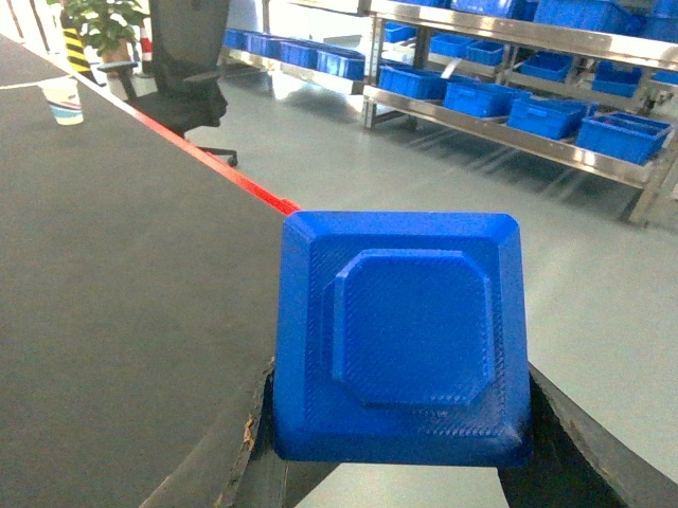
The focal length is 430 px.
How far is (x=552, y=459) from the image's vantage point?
0.070m

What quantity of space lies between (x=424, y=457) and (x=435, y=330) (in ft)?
0.081

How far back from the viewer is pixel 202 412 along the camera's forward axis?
1.350 feet

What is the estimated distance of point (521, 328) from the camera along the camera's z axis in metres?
0.080

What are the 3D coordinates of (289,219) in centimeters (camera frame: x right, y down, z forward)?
(-1.1, -0.9, 8.5)

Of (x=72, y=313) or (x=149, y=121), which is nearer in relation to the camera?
(x=72, y=313)

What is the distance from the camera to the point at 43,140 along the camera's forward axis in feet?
3.017

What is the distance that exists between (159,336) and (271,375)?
1.490 ft

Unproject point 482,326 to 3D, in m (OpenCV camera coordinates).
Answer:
(0.024, 0.011, 0.075)

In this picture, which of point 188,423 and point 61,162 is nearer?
point 188,423

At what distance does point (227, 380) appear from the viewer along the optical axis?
44.2 cm

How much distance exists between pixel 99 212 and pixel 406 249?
0.754 meters

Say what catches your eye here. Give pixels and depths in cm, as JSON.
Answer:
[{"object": "paper cup", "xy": [65, 100], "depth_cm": 96.6}, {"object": "black conveyor belt", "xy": [118, 275], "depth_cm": 56.7}]

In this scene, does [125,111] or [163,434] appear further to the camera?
[125,111]

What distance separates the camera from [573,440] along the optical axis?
6.6 cm

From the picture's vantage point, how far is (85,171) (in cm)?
81.9

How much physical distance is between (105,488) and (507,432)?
1.268ft

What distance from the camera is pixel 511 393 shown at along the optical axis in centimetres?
7.5
